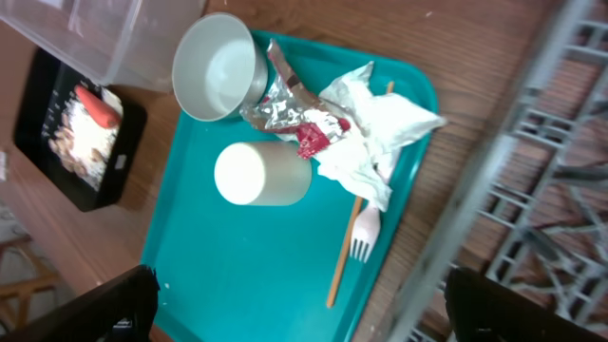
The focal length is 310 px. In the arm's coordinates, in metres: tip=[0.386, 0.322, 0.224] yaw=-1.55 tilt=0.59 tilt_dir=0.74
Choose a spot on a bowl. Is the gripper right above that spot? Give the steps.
Bowl: pixel (220, 70)
Spot straight below the gripper: (394, 208)
Gap right in the image: about -0.216 m
Gap up in the image: about 0.162 m
Image right, in the arm's axes = (cos(yaw), sin(yaw)) = (cos(-1.55), sin(-1.55)) = (0.021, -1.000)
Image up, in the arm's axes = (-sin(yaw), cos(yaw)) = (1.000, 0.021)
Move = gap right * image right + gap up * image up = -0.216 * (0.021, -1.000) + 0.162 * (1.000, 0.021) = (0.157, 0.219) m
Goal = tip + move = (0.386, 0.322) + (0.157, 0.219) = (0.543, 0.541) m
Length of the move = sqrt(0.157^2 + 0.219^2) = 0.269 m
Lined up (within 0.02 m)? 0.269 >= 0.02, so no
